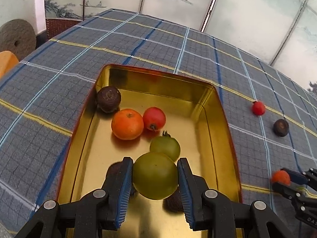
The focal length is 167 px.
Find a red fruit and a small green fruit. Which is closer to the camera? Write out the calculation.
Red fruit: at (154, 118), depth ≈ 21.6 cm
Small green fruit: at (165, 148), depth ≈ 18.5 cm
Depths: 18.5 < 21.6
Closer: small green fruit
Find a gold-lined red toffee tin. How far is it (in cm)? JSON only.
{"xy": [204, 129], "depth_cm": 25.3}
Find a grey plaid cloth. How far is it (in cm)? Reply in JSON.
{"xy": [25, 87], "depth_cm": 23.4}
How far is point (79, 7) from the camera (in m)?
1.062
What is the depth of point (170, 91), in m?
0.269
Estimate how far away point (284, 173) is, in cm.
19.8
